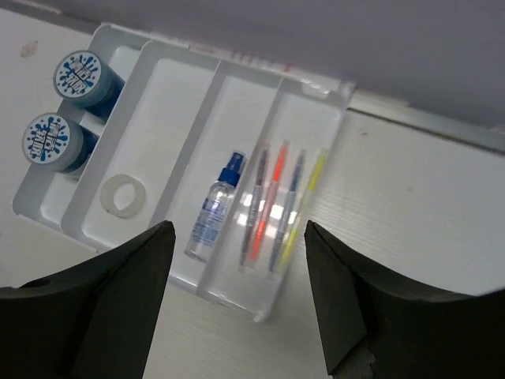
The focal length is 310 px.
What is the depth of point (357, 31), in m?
0.283
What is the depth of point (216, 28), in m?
0.362
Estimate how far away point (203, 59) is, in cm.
38.4
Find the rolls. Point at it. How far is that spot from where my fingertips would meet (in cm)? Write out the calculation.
Where the fingertips would meet: pixel (239, 228), depth ≈ 14.9 cm
Rolls: pixel (85, 77), depth ≈ 35.0 cm
Ahead = object depth - fingertip depth = 35.0 - 14.9 = 20.1 cm
Right of the fingertips ≈ -18.5 cm
Down from the fingertips ≈ -15.0 cm
Distance = sqrt(ahead^2 + right^2 + down^2) = sqrt(20.1^2 + (-18.5)^2 + (-15.0)^2) = 31.2 cm
